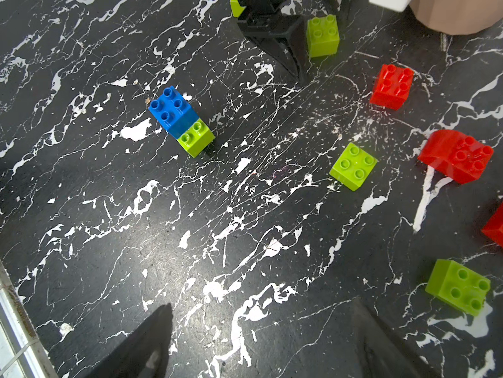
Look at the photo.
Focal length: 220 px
The along-axis distance from the fingertips to the blue brick @ 171,109 works out to 0.15 meters.
The camera sees the square lime brick @ 458,285 at a depth of 0.18 meters.
Measured against the claw, the square lime brick @ 458,285 lies right.
From the wrist cam's viewpoint, getting the tool on the blue brick @ 171,109 means going up.
